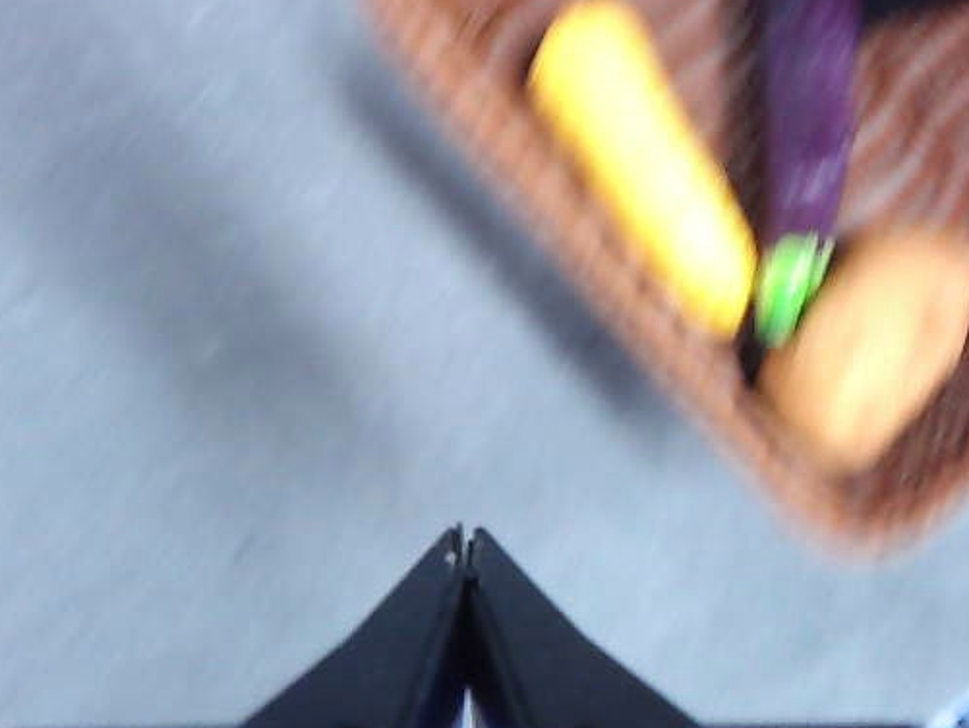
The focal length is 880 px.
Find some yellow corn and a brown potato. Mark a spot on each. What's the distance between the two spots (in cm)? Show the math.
Yellow corn: at (697, 252), depth: about 37.8 cm
Brown potato: at (873, 349), depth: about 36.0 cm
Offset in the image plane: about 7.9 cm
Depth offset = 37.8 - 36.0 = 1.8 cm
Straight-line distance = sqrt(offset in the image plane^2 + depth offset^2) = sqrt(7.9^2 + 1.8^2) = 8.1 cm
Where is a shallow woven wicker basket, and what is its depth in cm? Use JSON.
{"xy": [960, 84], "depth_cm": 39.4}
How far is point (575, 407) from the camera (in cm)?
46.5
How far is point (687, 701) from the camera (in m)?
0.41
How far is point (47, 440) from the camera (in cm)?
43.0
